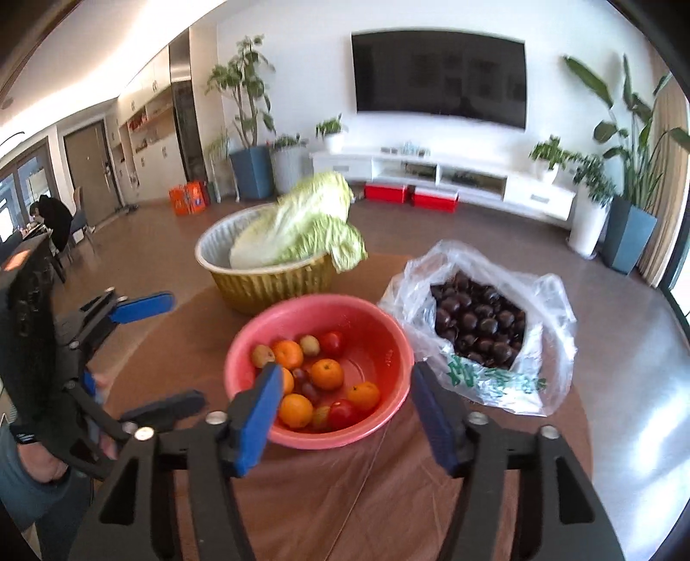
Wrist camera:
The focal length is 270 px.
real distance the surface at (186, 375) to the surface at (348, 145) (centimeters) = 222.4
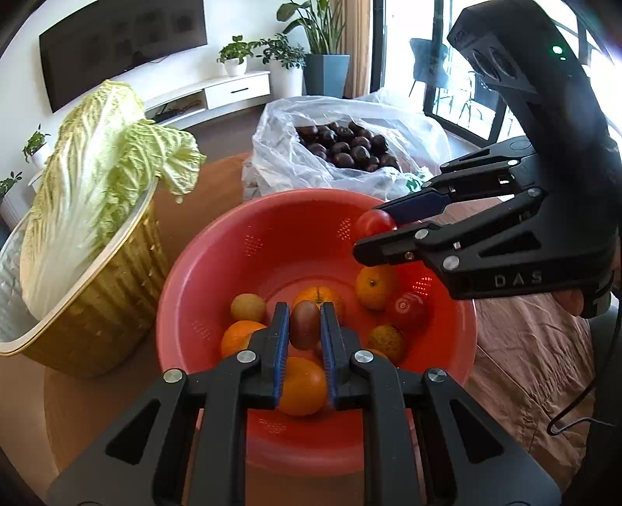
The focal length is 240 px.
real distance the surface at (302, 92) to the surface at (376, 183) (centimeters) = 225.2
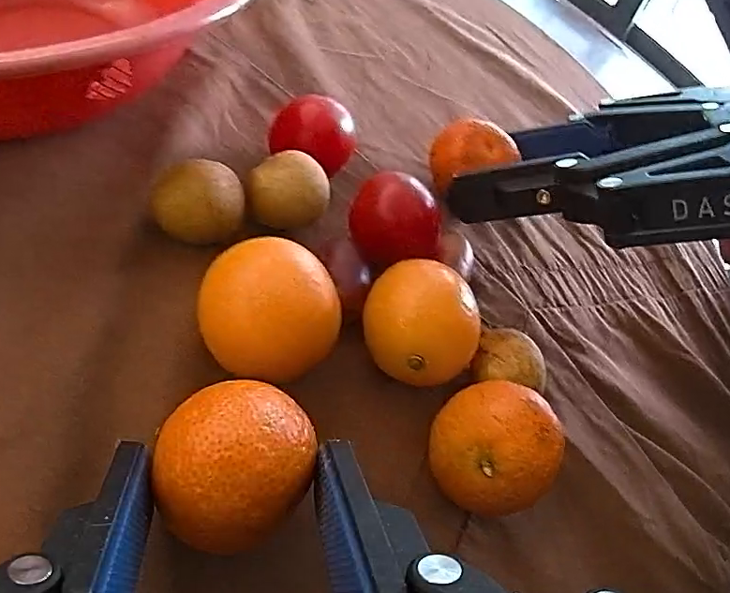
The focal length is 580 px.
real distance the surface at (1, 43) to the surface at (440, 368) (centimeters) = 22.9
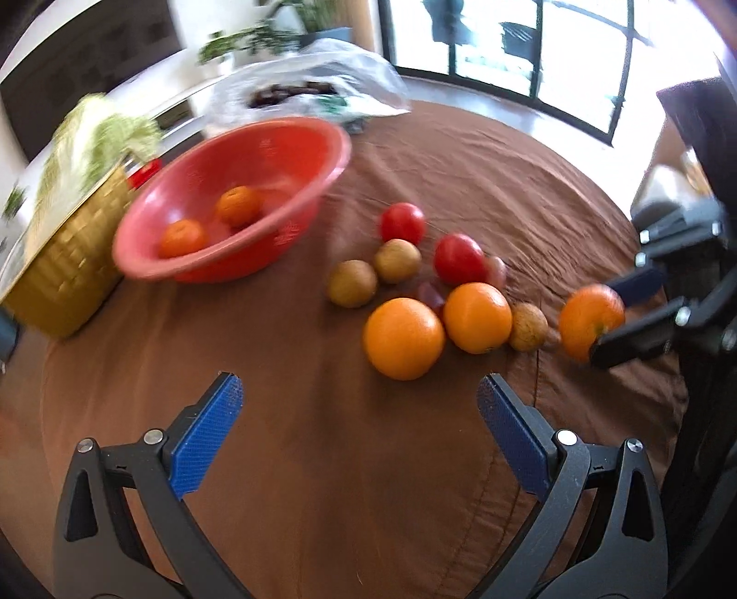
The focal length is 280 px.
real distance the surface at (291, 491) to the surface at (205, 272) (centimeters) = 13.1
